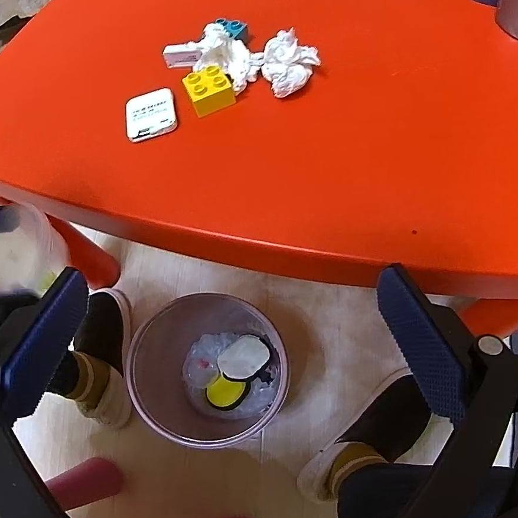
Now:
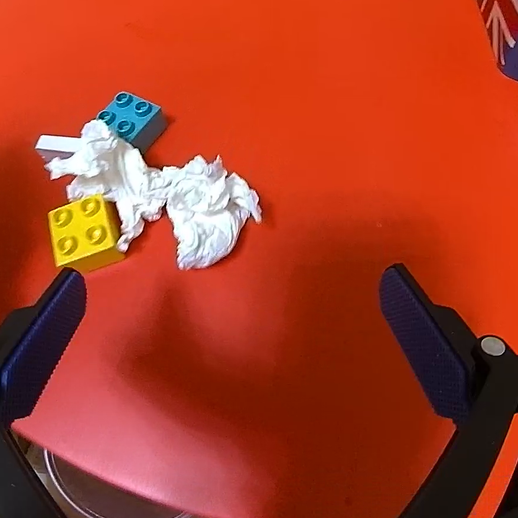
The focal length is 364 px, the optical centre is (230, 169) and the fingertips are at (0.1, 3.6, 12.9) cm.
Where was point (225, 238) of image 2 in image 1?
[300, 75]
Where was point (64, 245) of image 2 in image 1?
[198, 90]
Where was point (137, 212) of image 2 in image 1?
[242, 74]
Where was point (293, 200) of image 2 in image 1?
[338, 66]
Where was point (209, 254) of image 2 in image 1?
[292, 81]
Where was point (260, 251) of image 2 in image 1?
[322, 91]
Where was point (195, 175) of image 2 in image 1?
[279, 40]
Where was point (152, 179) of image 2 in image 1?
[250, 55]
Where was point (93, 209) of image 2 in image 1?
[214, 72]
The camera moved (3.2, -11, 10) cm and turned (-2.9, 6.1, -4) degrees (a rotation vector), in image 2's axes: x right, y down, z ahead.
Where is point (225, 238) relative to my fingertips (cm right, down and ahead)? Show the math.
Match in image 1: (300, 75)
Lens distortion: small
Without the rotation = (300, 75) rotated by (2.9, -6.1, 4) degrees = (268, 61)
Shift in y = 61 - 238 = -177 px
Pixels from centre = 61 - 169 = -108 px
Depth = (focal length · move down - pixels from centre · move ahead) / shift = (364 · (-11) - (-108) · 10) / (-177) = (-4004 - (-1080)) / (-177) = -2924 / (-177) = 16.5 cm
Right of the camera = (x - centre x) · depth / focal length = (225 - 230) · 16.5 / 364 = -0.2 cm
Down from the camera = (y - centre y) · depth / focal length = (238 - 169) · 16.5 / 364 = 3.1 cm
From the fingertips = (right, down, depth) - fingertips = (-0.2, 3.1, 16.5) - (0.1, 3.6, 12.9) = (-0.3, -0.5, 3.6) cm
Is that point where the fingertips would close? no
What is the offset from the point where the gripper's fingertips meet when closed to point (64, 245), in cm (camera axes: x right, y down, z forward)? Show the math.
Match in image 1: (198, 90)
Lens distortion: large, but it has little effect on this depth
Without the rotation = (198, 90) rotated by (2.9, -6.1, 4) degrees = (164, 66)
Shift in y = 66 - 245 = -179 px
Pixels from centre = 66 - 169 = -103 px
Depth = (focal length · move down - pixels from centre · move ahead) / shift = (364 · (-11) - (-103) · 10) / (-179) = (-4004 - (-1030)) / (-179) = -2974 / (-179) = 16.6 cm
Right of the camera ≈ -8.3 cm
Down from the camera ≈ 3.8 cm
From the fingertips = (right, down, depth) - fingertips = (-8.3, 3.8, 16.6) - (0.1, 3.6, 12.9) = (-8.4, 0.2, 3.7) cm
Is that point where the fingertips would close? no
